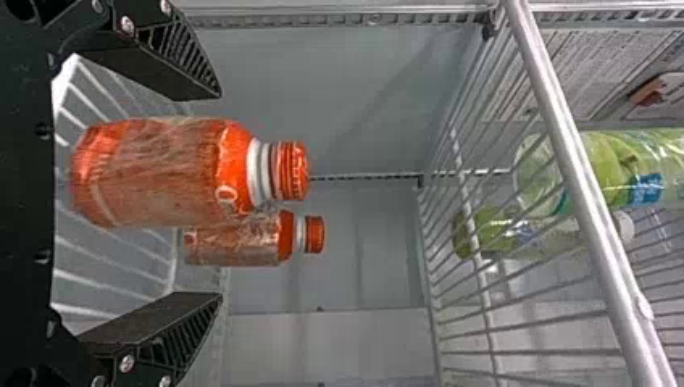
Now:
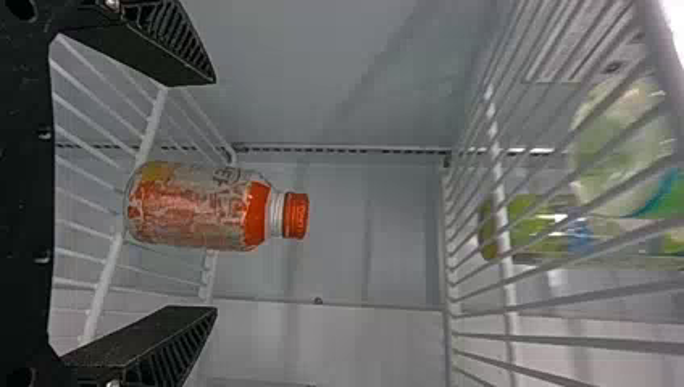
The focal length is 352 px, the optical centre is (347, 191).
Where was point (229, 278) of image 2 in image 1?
[239, 297]
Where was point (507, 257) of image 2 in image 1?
[477, 253]
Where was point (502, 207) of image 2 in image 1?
[470, 217]
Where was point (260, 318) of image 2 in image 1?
[272, 329]
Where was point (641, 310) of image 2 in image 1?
[578, 293]
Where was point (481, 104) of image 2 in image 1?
[448, 139]
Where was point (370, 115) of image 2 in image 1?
[358, 149]
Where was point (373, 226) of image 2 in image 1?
[362, 242]
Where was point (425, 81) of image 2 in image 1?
[403, 123]
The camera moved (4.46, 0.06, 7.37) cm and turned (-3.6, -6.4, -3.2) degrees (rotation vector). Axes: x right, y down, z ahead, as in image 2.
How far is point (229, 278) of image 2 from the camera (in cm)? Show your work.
Same point in image 1: (239, 297)
Lens distortion: small
With the camera's turn undone = (239, 297) rotated by (3.6, 6.4, 3.2) degrees = (277, 266)
Shift in x = 277 - 229 = 48 px
Pixels from centre = 277 - 347 = -70 px
Depth = (focal length × move right - pixels from centre × move ahead) / shift = (352 × 4.46 - (-70) × 7.37) / 48 = (1569.92 - (-515.9)) / 48 = 2085.82 / 48 = 43.5 cm
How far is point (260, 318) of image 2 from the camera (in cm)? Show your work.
Same point in image 1: (272, 329)
Lens distortion: small
With the camera's turn undone = (272, 329) rotated by (3.6, 6.4, 3.2) degrees = (307, 299)
Shift in x = 307 - 260 = 47 px
Pixels from centre = 307 - 347 = -40 px
Depth = (focal length × move right - pixels from centre × move ahead) / shift = (352 × 4.46 - (-40) × 7.37) / 47 = (1569.92 - (-294.8)) / 47 = 1864.72 / 47 = 39.7 cm
